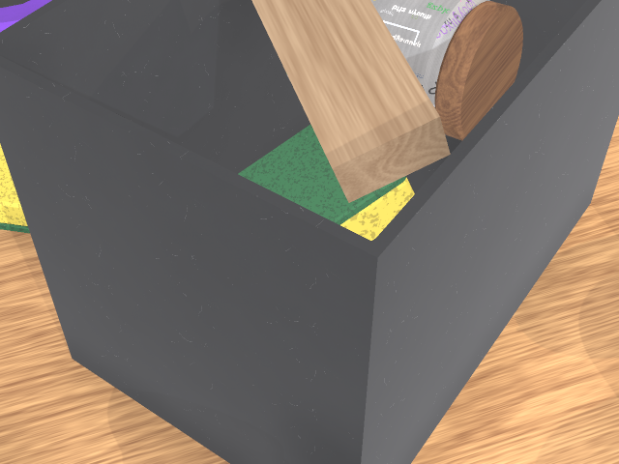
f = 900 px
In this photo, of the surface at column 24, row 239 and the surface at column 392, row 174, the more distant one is the surface at column 24, row 239.
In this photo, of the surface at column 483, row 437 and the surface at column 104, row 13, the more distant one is the surface at column 483, row 437.
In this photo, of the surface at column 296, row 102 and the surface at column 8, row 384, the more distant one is the surface at column 296, row 102.
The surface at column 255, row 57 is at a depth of 0.551 m.
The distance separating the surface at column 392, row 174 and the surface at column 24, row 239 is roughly 0.304 m.
